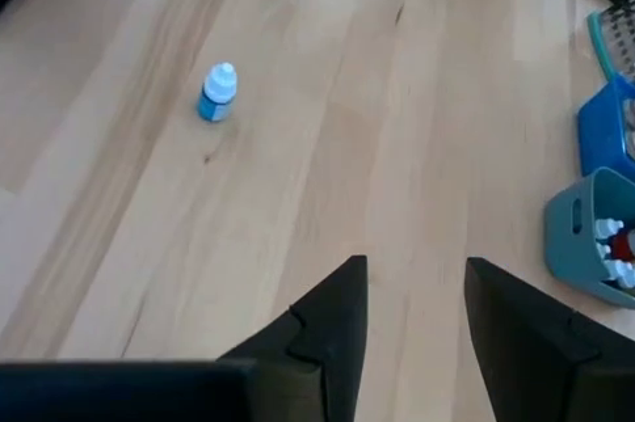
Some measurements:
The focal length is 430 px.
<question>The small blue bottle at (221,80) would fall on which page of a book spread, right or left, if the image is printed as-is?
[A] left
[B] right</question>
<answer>[A] left</answer>
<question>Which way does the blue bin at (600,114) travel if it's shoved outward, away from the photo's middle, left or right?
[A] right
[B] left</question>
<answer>[A] right</answer>
